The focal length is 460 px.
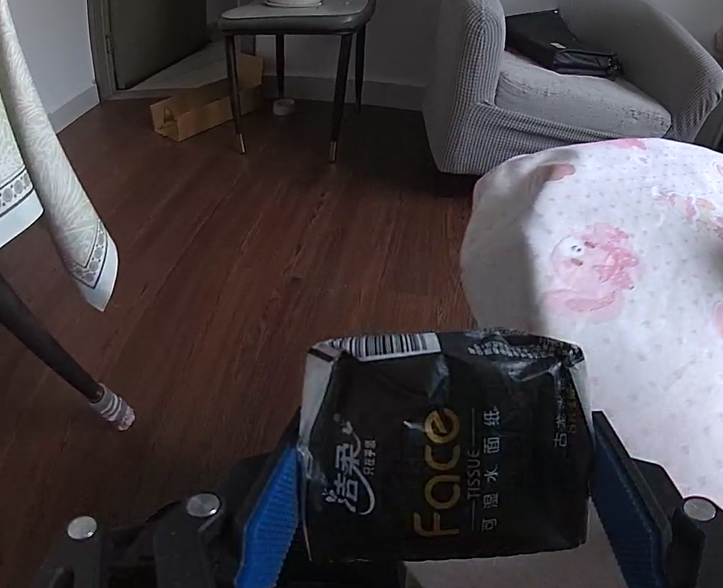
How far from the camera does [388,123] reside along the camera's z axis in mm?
1497

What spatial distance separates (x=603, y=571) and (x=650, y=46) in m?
1.337

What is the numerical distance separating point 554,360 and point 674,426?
0.254 ft

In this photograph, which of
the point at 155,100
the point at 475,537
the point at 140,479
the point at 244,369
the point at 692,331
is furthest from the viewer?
the point at 155,100

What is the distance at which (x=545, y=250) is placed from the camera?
0.632 feet

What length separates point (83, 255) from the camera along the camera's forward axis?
431 millimetres

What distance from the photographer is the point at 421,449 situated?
94 mm

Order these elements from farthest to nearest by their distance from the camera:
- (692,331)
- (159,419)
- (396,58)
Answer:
(396,58)
(159,419)
(692,331)

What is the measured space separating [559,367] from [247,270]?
0.911 metres

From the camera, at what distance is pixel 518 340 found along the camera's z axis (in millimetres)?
100

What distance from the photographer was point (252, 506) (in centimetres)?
7.8

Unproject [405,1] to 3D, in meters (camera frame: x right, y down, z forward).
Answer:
(0.105, -0.994, 1.310)

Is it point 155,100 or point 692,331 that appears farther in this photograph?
point 155,100

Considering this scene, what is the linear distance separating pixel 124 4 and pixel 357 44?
1.319 metres

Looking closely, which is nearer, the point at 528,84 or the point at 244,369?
the point at 244,369

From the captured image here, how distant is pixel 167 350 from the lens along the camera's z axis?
805 mm

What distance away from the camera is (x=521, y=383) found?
0.096m

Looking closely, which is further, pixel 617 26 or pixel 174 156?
pixel 174 156

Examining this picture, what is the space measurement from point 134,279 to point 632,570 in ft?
3.440

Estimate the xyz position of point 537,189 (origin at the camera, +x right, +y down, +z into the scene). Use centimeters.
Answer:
(9.8, -6.0, 23.9)

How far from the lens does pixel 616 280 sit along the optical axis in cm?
18.2

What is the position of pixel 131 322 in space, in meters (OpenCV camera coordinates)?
(-0.478, 0.055, 0.851)

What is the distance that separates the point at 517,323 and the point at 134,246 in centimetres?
106.0
